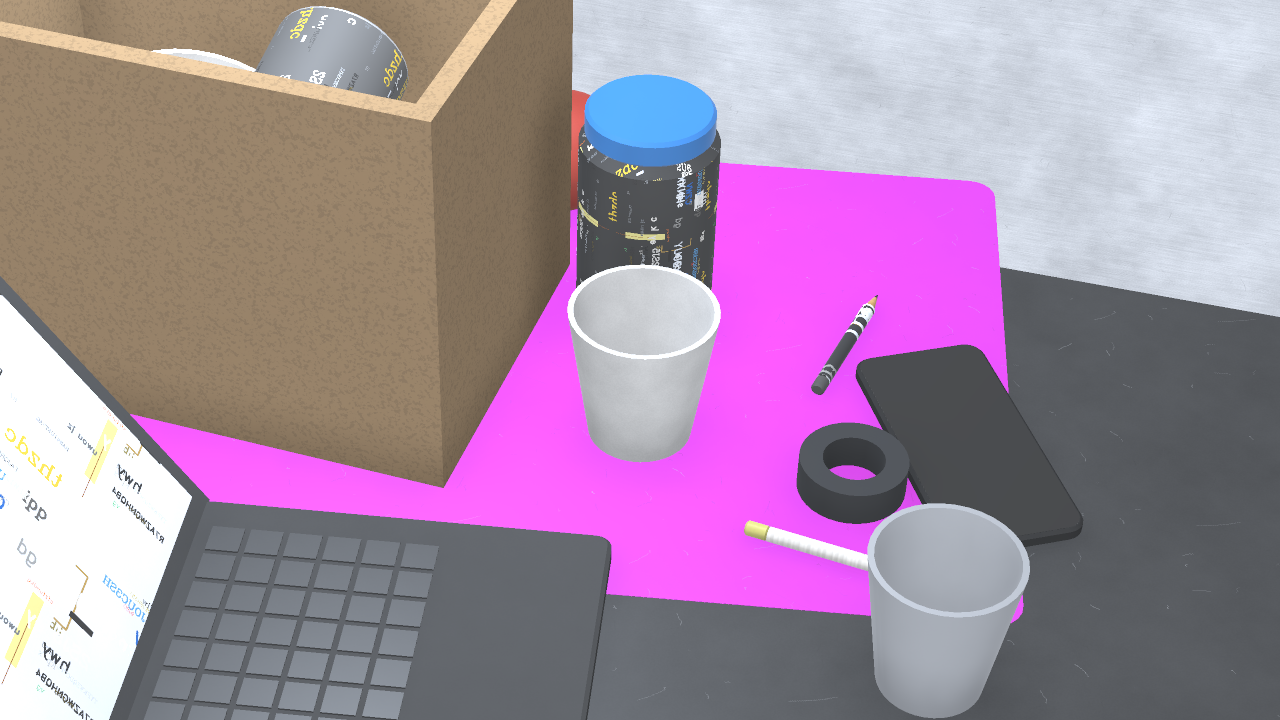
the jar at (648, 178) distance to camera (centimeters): 113.3
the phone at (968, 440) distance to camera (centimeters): 114.5
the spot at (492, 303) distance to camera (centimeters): 113.2
